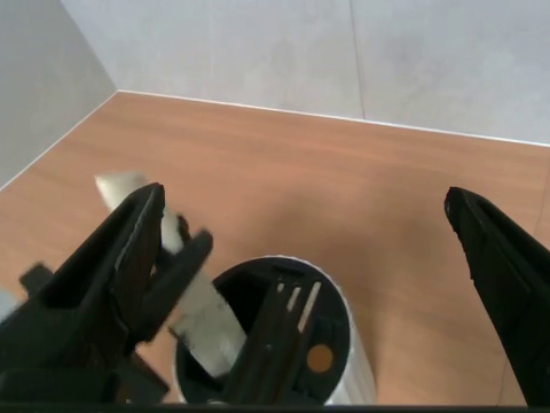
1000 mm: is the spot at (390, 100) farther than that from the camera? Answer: No.
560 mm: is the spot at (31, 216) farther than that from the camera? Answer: Yes.
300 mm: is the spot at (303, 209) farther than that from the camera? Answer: Yes.
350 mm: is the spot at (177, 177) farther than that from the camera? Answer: Yes.
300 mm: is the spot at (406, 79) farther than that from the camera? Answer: Yes.
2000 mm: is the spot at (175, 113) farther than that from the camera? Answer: No.
